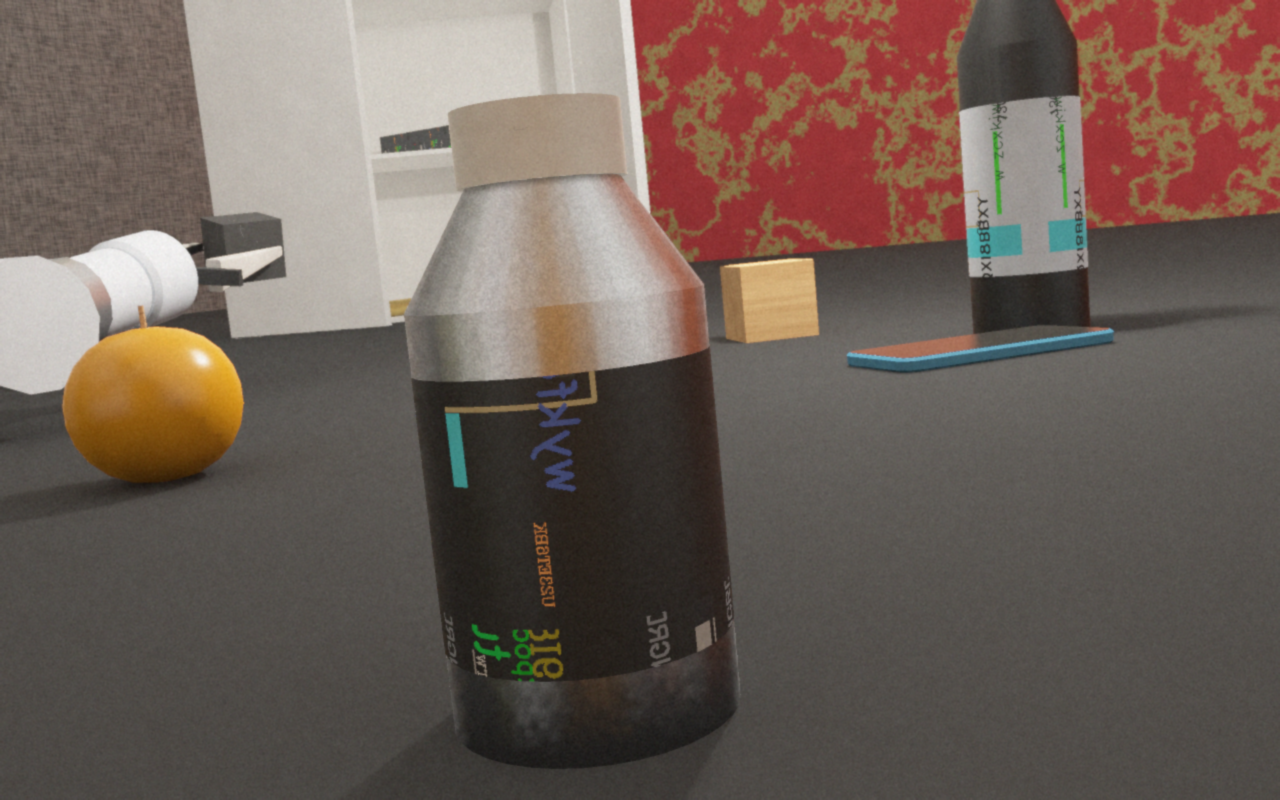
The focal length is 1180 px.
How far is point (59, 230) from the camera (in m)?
3.626
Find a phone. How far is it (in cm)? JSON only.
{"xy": [978, 348], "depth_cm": 65.6}
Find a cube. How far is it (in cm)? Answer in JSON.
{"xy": [244, 240], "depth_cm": 99.3}
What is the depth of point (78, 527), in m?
0.439
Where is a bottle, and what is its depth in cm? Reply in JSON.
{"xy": [569, 450], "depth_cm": 18.6}
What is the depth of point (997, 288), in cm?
77.6
